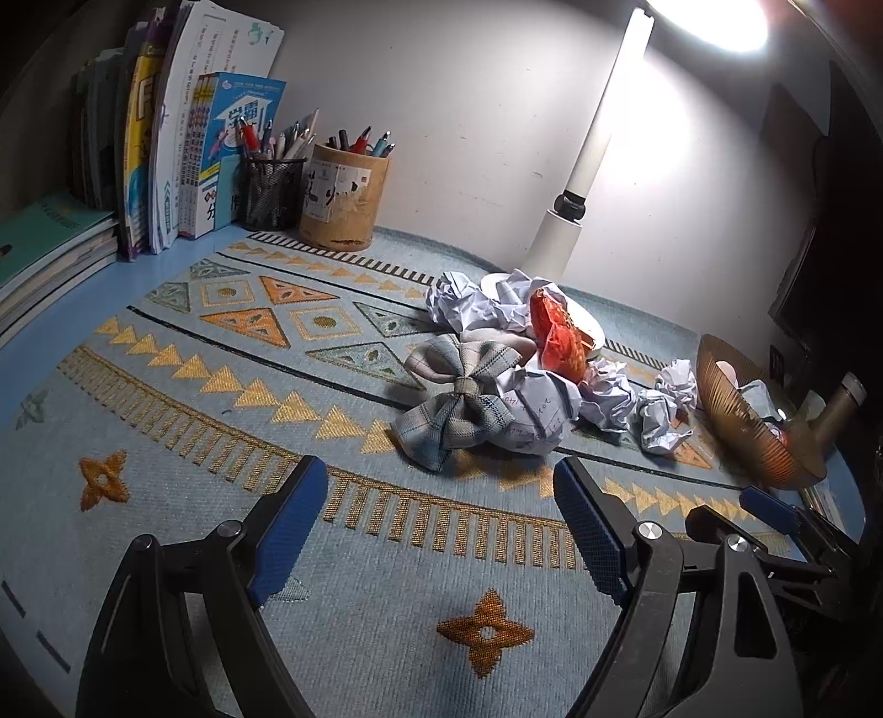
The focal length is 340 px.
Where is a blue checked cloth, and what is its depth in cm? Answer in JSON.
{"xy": [464, 417], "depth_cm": 17.5}
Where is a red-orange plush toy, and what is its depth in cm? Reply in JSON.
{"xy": [559, 340], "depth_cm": 19.1}
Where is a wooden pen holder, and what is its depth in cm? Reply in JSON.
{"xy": [345, 183], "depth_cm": 32.0}
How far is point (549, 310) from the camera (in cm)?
19.9
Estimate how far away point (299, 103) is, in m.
0.33
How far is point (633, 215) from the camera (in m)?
0.37
